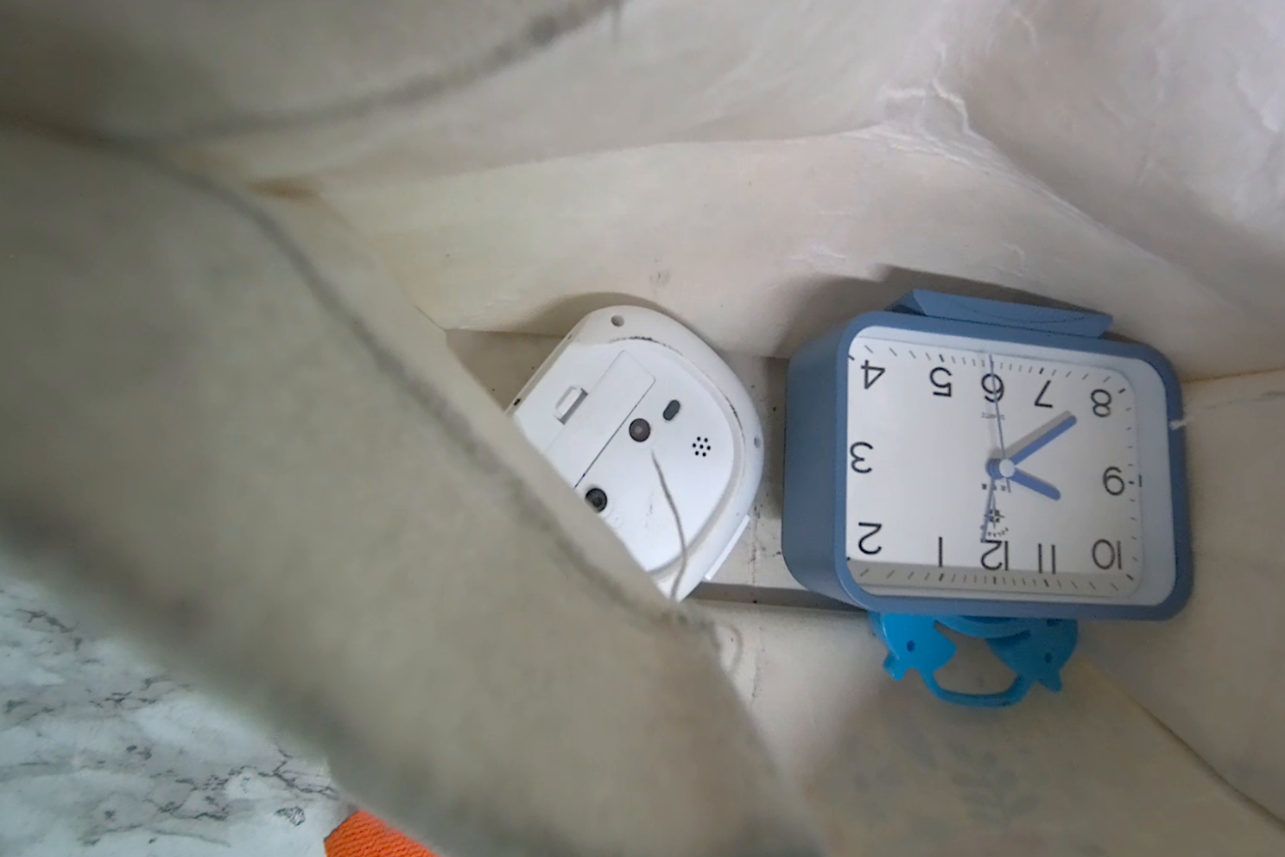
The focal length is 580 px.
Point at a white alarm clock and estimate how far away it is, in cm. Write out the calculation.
Location: (986, 454)
Edge pixels: (786, 449), (1184, 460)
Span in pixels = √((1184 - 786)² + (460 - 449)²) = 398 px
Actual span ≈ 15.7 cm
Distance = focal length · actual span / span in pixels = 580 · 15.7 / 398 = 22.9 cm
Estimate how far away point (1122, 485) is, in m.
0.225
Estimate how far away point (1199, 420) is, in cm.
23.1
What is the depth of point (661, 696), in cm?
13.3
